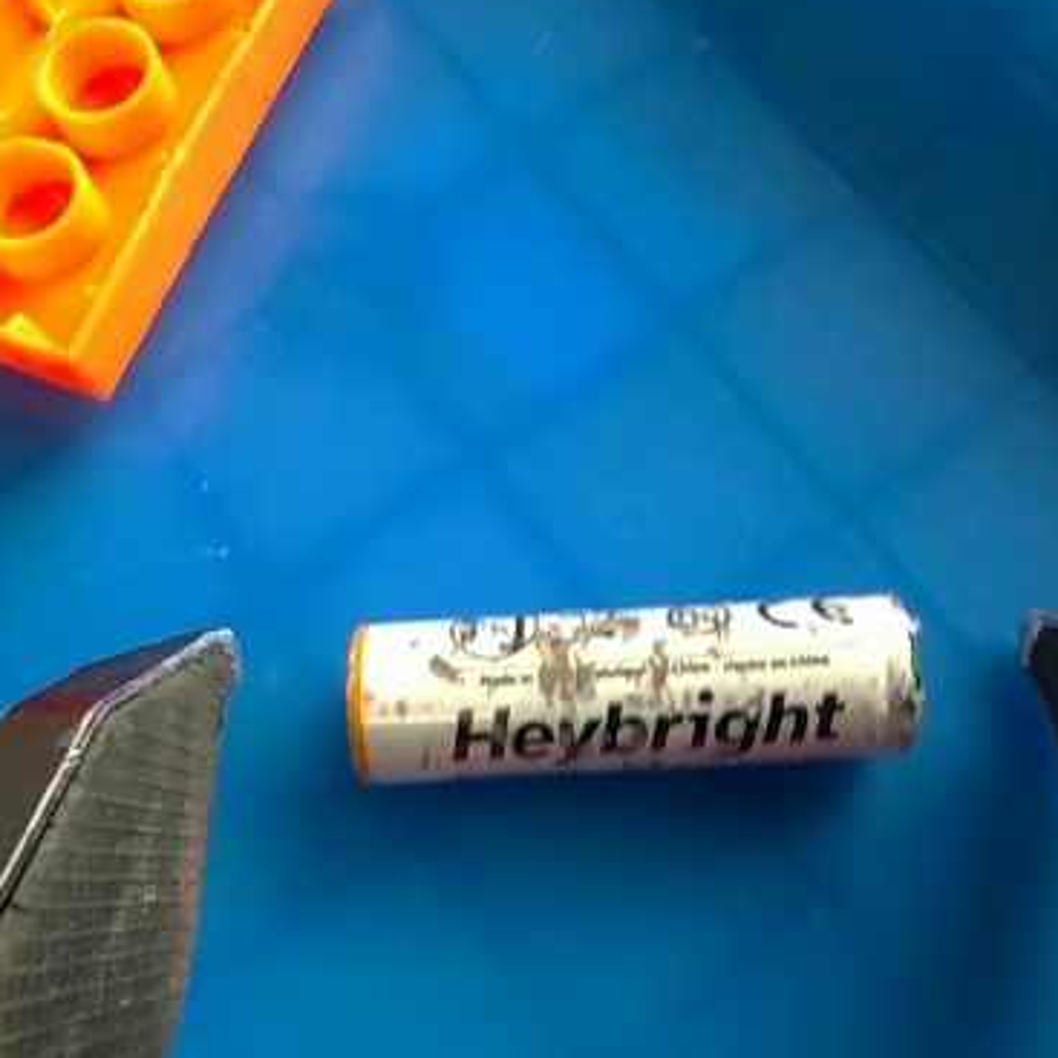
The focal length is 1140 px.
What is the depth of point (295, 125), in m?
0.123
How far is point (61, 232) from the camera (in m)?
0.105
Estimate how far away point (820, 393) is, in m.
0.111
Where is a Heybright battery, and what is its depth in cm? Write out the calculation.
Location: (635, 690)
Opposite edges: (346, 707), (921, 671)
Apparent span = sqrt((921 - 346)**2 + (707 - 671)**2) = 576 px
Physical span ~ 4.6 cm
Depth = focal length * physical span / apparent span = 1140 * 4.6 / 576 = 9.1 cm
